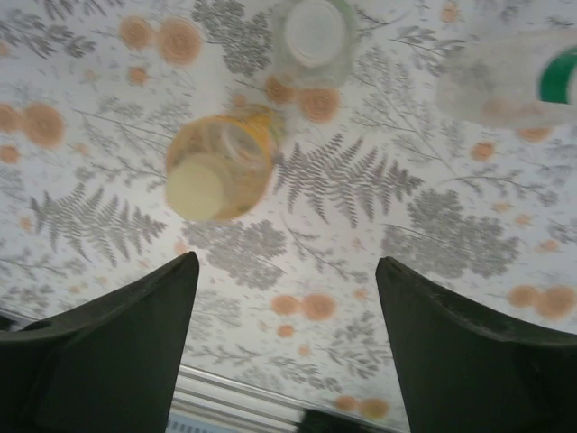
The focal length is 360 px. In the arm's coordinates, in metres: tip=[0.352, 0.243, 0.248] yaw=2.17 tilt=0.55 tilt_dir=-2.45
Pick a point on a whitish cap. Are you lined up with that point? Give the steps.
Whitish cap: pixel (313, 31)
Going straight down, the gripper lands at: (301, 161)
Gap right in the image ≈ 0.009 m
Gap up in the image ≈ 0.100 m
Image right, in the arm's axes = (cos(yaw), sin(yaw)) = (cos(2.17), sin(2.17)) = (-0.564, 0.826)
Image up, in the arm's axes = (-sin(yaw), cos(yaw)) = (-0.826, -0.564)
Move = gap right × image right + gap up × image up = 0.009 × (-0.564, 0.826) + 0.100 × (-0.826, -0.564) = (-0.088, -0.049) m
Goal = tip + move = (0.352, 0.243) + (-0.088, -0.049) = (0.264, 0.194) m
Length of the move = √((-0.088)² + (-0.049)²) = 0.101 m
Lined up (within 0.02 m)? 0.101 ≥ 0.02, so no
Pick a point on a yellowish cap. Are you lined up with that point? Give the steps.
Yellowish cap: pixel (196, 188)
Going straight down, the gripper lands at: (301, 161)
Gap right in the image ≈ -0.045 m
Gap up in the image ≈ 0.023 m, after correcting for the viewing angle (in raw pixels, the point is below the landing spot)
Image right, in the arm's axes = (cos(yaw), sin(yaw)) = (cos(2.17), sin(2.17)) = (-0.564, 0.826)
Image up, in the arm's axes = (-sin(yaw), cos(yaw)) = (-0.826, -0.564)
Move = gap right × image right + gap up × image up = -0.045 × (-0.564, 0.826) + 0.023 × (-0.826, -0.564) = (0.006, -0.050) m
Goal = tip + move = (0.352, 0.243) + (0.006, -0.050) = (0.358, 0.193) m
Length of the move = √(0.006² + (-0.050)²) = 0.050 m
Lined up (within 0.02 m)? 0.050 ≥ 0.02, so no
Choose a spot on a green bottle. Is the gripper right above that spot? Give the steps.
Green bottle: pixel (311, 54)
Going straight down, the gripper lands at: (301, 161)
Gap right in the image ≈ 0.008 m
Gap up in the image ≈ 0.089 m
Image right, in the arm's axes = (cos(yaw), sin(yaw)) = (cos(2.17), sin(2.17)) = (-0.564, 0.826)
Image up, in the arm's axes = (-sin(yaw), cos(yaw)) = (-0.826, -0.564)
Move = gap right × image right + gap up × image up = 0.008 × (-0.564, 0.826) + 0.089 × (-0.826, -0.564) = (-0.078, -0.044) m
Goal = tip + move = (0.352, 0.243) + (-0.078, -0.044) = (0.274, 0.199) m
Length of the move = √((-0.078)² + (-0.044)²) = 0.090 m
Lined up (within 0.02 m)? 0.090 ≥ 0.02, so no
